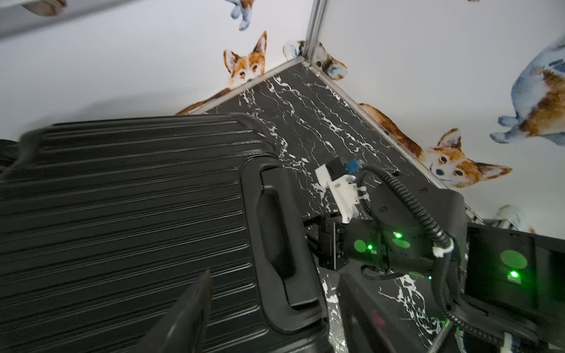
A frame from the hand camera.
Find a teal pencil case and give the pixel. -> No teal pencil case in view, so I can't say.
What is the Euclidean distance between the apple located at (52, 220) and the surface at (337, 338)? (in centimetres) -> The camera can't see the apple from here.
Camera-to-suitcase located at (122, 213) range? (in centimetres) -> 22.4 cm.
